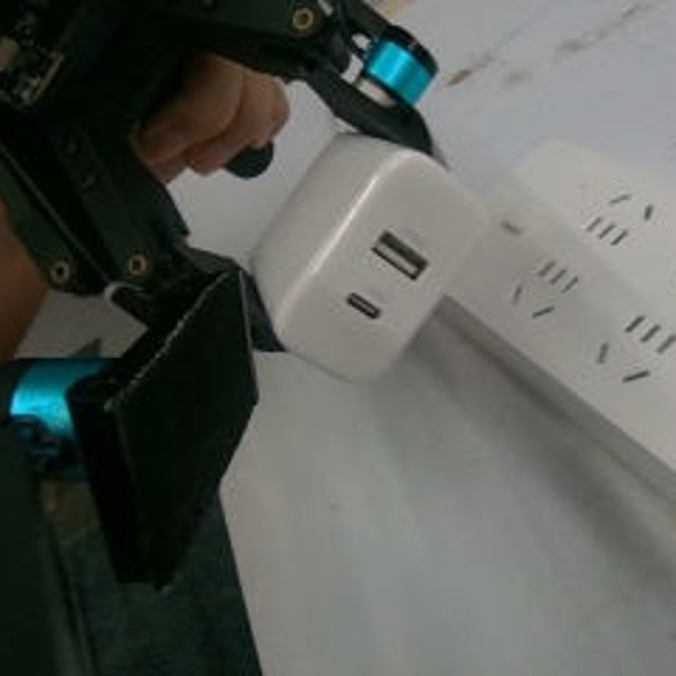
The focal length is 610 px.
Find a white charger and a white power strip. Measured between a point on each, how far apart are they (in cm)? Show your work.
White charger: at (376, 232), depth ≈ 11.9 cm
White power strip: at (581, 288), depth ≈ 21.2 cm
Gap in the image plane ≈ 6.3 cm
Depth gap = 21.2 - 11.9 = 9.3 cm
Distance = √(gap in the image plane² + depth gap²) = √(6.3² + 9.3²) = 11.2 cm
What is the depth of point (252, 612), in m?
0.223
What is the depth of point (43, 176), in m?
0.157
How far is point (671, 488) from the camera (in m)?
0.174
